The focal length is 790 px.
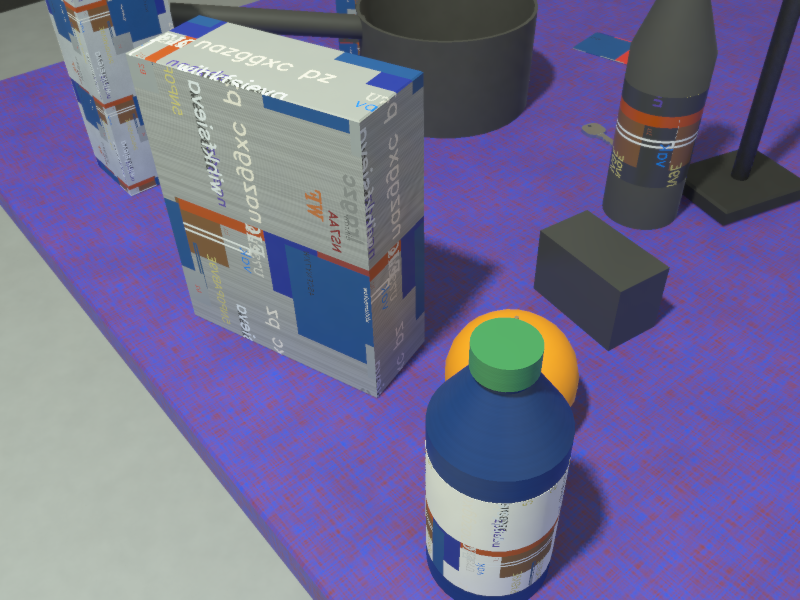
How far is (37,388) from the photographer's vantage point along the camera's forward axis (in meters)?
1.595

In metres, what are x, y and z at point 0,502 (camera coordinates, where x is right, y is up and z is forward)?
(-0.702, -0.356, 1.394)

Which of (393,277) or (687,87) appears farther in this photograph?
(687,87)

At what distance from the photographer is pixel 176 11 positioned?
2.224ft

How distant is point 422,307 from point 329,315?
0.070 metres

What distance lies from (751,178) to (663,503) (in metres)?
0.334

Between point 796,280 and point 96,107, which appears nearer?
point 796,280

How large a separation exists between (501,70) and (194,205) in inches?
13.61

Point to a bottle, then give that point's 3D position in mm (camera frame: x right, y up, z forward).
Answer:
(496,467), at (40, -69, 326)

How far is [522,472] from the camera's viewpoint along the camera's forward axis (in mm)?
327

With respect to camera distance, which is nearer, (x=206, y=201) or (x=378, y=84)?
(x=378, y=84)

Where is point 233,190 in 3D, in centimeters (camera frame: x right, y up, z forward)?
(-9.6, 6.3, 45.9)

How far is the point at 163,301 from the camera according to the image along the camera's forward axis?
0.582m

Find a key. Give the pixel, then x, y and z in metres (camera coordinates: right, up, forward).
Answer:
(596, 132), at (0.183, 0.156, 0.740)

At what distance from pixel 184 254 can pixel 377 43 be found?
0.298 m

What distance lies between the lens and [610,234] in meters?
0.543

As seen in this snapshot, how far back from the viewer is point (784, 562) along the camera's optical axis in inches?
16.39

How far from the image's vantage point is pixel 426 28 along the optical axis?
2.755 feet

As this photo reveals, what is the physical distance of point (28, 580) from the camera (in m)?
1.282
